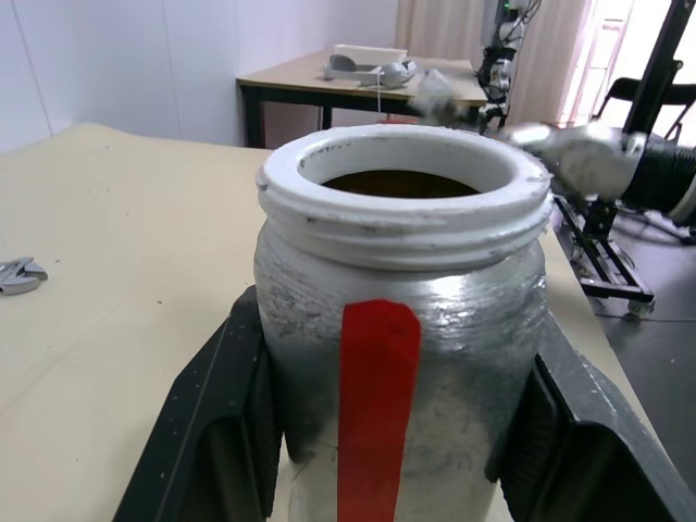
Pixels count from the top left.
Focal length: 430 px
Seen from the camera, of the spot at (x=331, y=409) and the spot at (x=94, y=332) the further one is the spot at (x=94, y=332).
The z-distance from the camera to the spot at (x=115, y=298) is 335 mm.
A straight line from the spot at (x=261, y=500) to the spot at (x=94, y=332) would be 287 mm long.
The camera depth at the spot at (x=461, y=176) is 71 mm.
The estimated depth of the spot at (x=261, y=500) from the camera is 67 mm.
The estimated depth of the spot at (x=158, y=282) from the camera is 357 mm.
The distance from the camera to the spot at (x=35, y=272) is 349 mm.
